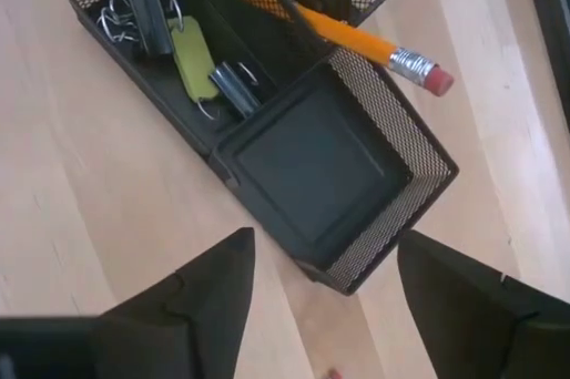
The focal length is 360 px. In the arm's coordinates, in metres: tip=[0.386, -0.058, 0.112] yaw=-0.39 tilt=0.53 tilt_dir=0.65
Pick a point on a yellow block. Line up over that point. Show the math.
Yellow block: at (193, 58)
Spot straight below the gripper: (257, 235)
Offset right in the picture ≈ -0.041 m
Offset up in the picture ≈ 0.101 m
Picture right, in the arm's axes = (cos(yaw), sin(yaw)) = (cos(-0.39), sin(-0.39)) = (0.925, -0.380)
Picture up, in the arm's axes = (-sin(yaw), cos(yaw)) = (0.380, 0.925)
Move = offset right × picture right + offset up × picture up = -0.041 × (0.925, -0.380) + 0.101 × (0.380, 0.925) = (0.000, 0.109) m
Target = tip + move = (0.386, -0.058) + (0.000, 0.109) = (0.386, 0.051) m
Distance to move = √(0.000² + 0.109²) = 0.109 m
Lined up before moving (within 0.02 m)? 0.109 ≥ 0.02, so no
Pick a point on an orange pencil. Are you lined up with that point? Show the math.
Orange pencil: at (332, 30)
Spot straight below the gripper: (257, 235)
Offset right in the picture ≈ 0.009 m
Offset up in the picture ≈ 0.083 m
Picture right, in the arm's axes = (cos(yaw), sin(yaw)) = (cos(-0.39), sin(-0.39)) = (0.925, -0.380)
Picture up, in the arm's axes = (-sin(yaw), cos(yaw)) = (0.380, 0.925)
Move = offset right × picture right + offset up × picture up = 0.009 × (0.925, -0.380) + 0.083 × (0.380, 0.925) = (0.040, 0.073) m
Target = tip + move = (0.386, -0.058) + (0.040, 0.073) = (0.426, 0.015) m
Distance to move = √(0.040² + 0.073²) = 0.083 m
Lined up (within 0.02 m)? 0.083 ≥ 0.02, so no
